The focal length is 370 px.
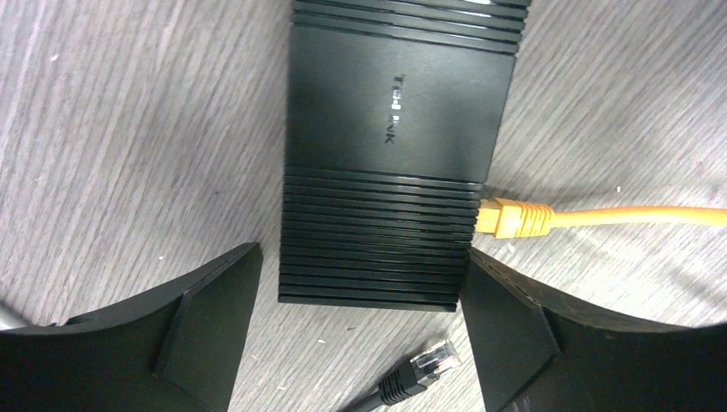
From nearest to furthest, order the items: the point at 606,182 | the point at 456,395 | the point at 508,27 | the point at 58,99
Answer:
the point at 508,27 → the point at 58,99 → the point at 606,182 → the point at 456,395

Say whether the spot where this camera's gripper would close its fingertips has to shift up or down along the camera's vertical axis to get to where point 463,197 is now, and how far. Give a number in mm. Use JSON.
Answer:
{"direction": "up", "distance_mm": 21}

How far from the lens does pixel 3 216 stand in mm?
139

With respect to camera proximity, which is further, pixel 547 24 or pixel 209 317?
pixel 547 24

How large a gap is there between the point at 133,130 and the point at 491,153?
12.3cm

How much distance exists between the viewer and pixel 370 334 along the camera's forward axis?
17.2 centimetres

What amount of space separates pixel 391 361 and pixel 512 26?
150 mm

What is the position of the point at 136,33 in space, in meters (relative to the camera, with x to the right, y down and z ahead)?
(-0.074, -0.056, 0.120)

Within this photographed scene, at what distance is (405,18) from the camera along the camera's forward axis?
0.099 m

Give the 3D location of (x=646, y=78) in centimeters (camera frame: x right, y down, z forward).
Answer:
(10.5, -4.8, 13.6)

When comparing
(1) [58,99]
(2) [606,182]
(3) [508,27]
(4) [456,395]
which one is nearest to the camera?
(3) [508,27]

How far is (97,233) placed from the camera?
0.144m

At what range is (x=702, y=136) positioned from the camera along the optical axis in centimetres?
14.6

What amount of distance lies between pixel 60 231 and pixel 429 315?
156 mm

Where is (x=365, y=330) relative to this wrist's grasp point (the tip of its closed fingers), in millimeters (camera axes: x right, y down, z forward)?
(4, 39, 21)

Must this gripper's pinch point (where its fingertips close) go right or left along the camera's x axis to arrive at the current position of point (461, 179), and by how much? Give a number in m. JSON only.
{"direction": "right", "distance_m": 0.034}

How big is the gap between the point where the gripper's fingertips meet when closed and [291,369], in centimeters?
7.2

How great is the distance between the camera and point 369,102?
0.106m

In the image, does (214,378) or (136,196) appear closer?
(214,378)

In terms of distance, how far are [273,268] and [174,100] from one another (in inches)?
2.90

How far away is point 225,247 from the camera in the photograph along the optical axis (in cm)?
15.0

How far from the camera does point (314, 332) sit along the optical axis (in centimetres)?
16.9

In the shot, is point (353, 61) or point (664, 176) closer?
point (353, 61)

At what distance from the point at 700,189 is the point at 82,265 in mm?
259

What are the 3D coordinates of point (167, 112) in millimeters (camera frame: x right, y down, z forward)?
(-69, -33, 129)

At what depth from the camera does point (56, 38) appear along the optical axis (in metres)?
0.119
